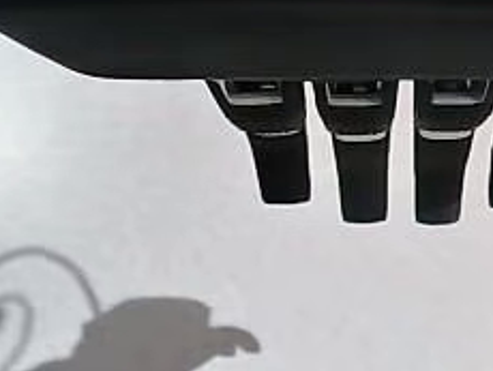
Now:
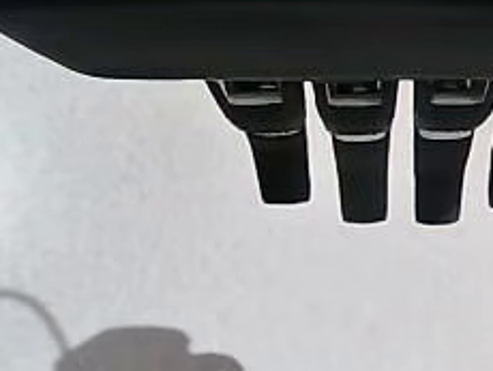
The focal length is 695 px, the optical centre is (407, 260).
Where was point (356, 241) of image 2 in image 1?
[354, 243]
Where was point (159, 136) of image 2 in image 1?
[165, 120]
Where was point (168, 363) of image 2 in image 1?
[144, 353]
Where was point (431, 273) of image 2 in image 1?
[429, 289]
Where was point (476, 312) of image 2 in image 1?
[471, 334]
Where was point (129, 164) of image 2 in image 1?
[130, 145]
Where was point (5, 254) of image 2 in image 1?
out of view
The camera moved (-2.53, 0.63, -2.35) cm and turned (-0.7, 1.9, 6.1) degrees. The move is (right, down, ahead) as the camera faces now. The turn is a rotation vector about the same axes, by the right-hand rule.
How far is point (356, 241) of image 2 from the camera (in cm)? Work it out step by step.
Same point in image 1: (354, 243)
Lens distortion: small
With the camera's turn undone = (354, 243) rotated by (0.7, -1.9, -6.1) degrees = (329, 241)
Parallax in x = 329 - 356 = -27 px
Pixels from centre = 329 - 407 = -78 px
Depth = (focal length * move right - pixels from centre * move ahead) / parallax = (695 * (-2.53) - (-78) * (-2.35)) / (-27) = (-1758.35 - 183.3) / (-27) = -1941.65 / (-27) = 71.9 cm
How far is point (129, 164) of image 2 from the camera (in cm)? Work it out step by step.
Same point in image 1: (130, 145)
Lens distortion: small
With the camera's turn undone = (130, 145) rotated by (0.7, -1.9, -6.1) degrees = (91, 166)
Parallax in x = 91 - 129 = -38 px
Pixels from centre = 91 - 407 = -316 px
Depth = (focal length * move right - pixels from centre * move ahead) / parallax = (695 * (-2.53) - (-316) * (-2.35)) / (-38) = (-1758.35 - 742.6) / (-38) = -2500.95 / (-38) = 65.8 cm
